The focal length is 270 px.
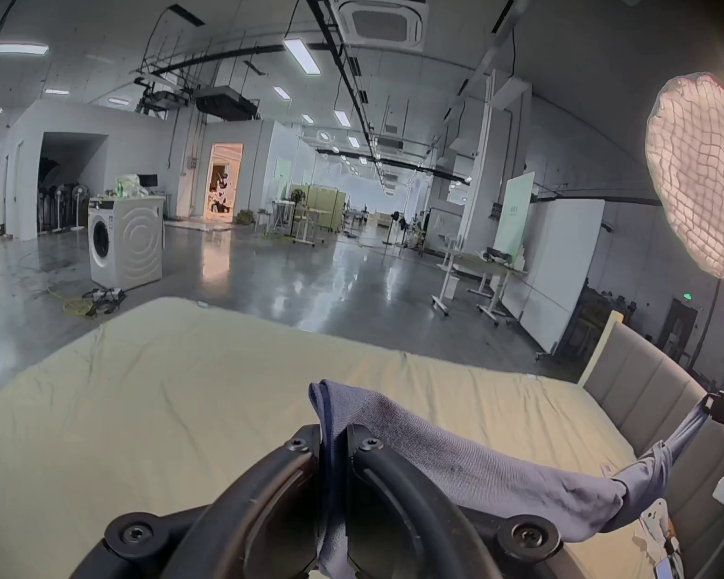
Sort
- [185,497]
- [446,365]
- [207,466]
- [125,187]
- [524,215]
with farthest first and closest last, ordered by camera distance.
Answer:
[524,215]
[125,187]
[446,365]
[207,466]
[185,497]

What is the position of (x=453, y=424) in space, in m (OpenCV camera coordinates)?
(0.256, 0.358, 0.634)

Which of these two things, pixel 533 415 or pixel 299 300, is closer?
pixel 533 415

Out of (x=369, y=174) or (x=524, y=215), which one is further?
(x=369, y=174)

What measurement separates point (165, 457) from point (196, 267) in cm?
309.6

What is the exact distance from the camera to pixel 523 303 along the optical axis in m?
3.324

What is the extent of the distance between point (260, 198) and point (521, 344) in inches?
253.75

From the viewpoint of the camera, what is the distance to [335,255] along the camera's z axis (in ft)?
16.330

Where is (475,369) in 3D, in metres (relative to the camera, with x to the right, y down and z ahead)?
(0.454, 0.305, 0.960)

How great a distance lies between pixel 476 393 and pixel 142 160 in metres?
8.157

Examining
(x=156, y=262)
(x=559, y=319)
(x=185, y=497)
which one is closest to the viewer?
(x=185, y=497)

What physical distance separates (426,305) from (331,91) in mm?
6111

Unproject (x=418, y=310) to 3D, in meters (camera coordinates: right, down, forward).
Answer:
(0.656, 0.236, 3.038)

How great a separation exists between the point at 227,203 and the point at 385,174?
172.86 inches

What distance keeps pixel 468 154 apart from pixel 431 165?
3.660ft

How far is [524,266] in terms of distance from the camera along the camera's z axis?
11.564 feet

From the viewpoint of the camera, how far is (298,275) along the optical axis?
3.361m

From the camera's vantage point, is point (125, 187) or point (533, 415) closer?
point (533, 415)

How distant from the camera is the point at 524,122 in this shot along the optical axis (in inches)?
188.51

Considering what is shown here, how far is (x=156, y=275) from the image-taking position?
2079 mm

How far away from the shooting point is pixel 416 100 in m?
6.108

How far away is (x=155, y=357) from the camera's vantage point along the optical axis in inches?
22.93

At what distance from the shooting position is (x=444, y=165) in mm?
6719
